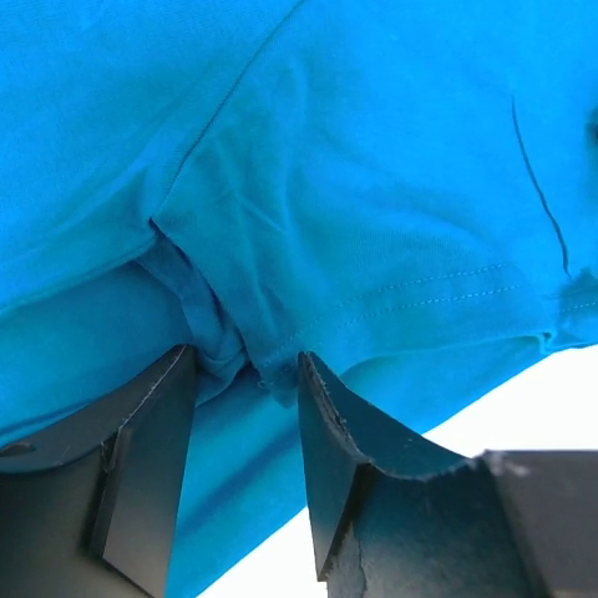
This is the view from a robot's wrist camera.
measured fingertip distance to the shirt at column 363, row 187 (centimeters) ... 7
